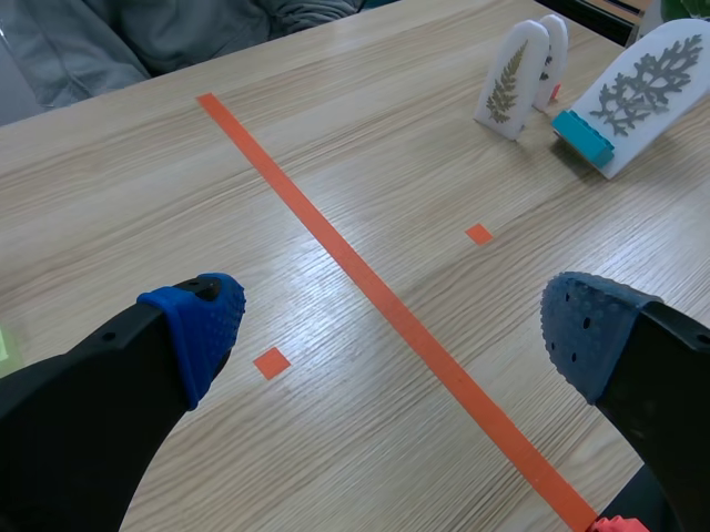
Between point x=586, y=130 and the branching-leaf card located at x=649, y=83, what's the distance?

The distance is about 7.0 centimeters.

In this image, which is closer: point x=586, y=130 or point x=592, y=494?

The nearer one is point x=592, y=494.

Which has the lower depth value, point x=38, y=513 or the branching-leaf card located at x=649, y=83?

The nearer one is point x=38, y=513.

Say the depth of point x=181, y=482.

The depth is 27.2 centimeters.

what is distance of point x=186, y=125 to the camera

Point x=186, y=125 sits about 46.9 centimeters away.

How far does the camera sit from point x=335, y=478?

Around 27.9 centimeters.

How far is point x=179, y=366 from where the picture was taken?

Roughly 9.3 centimeters.

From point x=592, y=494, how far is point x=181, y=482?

Around 26.5 centimeters.

